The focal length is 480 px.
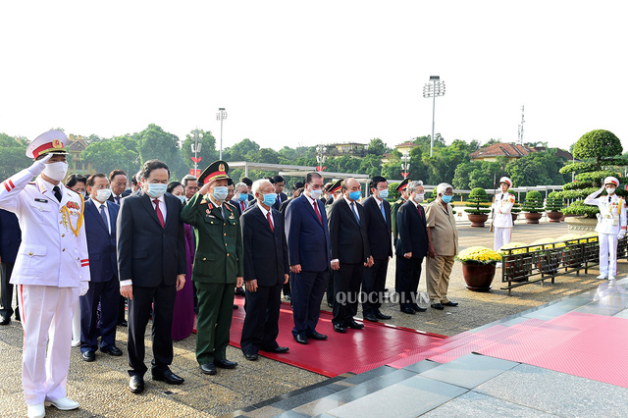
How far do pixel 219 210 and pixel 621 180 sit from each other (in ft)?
51.8

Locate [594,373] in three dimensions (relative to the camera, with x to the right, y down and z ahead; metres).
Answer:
(2.52, 1.48, 4.29)

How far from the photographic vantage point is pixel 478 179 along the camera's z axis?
5362cm

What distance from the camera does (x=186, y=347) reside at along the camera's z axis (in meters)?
5.32

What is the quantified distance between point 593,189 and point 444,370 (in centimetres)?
1472

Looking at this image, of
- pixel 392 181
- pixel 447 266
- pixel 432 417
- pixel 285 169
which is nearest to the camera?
pixel 432 417

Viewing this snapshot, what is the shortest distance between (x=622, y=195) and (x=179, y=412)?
1585 cm

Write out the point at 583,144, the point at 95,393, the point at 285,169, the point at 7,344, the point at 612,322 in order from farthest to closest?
1. the point at 285,169
2. the point at 583,144
3. the point at 612,322
4. the point at 7,344
5. the point at 95,393

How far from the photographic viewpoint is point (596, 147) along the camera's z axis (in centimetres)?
1620

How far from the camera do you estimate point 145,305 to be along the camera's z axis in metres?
4.14

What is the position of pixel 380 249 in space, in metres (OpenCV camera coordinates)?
(0.95, 0.58, 6.82)

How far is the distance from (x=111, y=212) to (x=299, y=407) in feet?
10.8

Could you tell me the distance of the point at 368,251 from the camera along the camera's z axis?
20.9ft

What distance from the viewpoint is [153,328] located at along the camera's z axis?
4.28 meters

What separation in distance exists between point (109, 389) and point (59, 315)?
32.4 inches

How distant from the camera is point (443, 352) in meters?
4.91

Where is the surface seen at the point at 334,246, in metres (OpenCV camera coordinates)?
(0.26, 0.49, 6.17)

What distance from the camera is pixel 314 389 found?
398 centimetres

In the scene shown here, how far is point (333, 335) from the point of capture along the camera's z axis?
597 cm

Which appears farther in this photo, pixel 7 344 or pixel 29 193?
pixel 7 344

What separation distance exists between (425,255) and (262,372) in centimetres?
368

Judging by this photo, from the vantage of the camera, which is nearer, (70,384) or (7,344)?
(70,384)
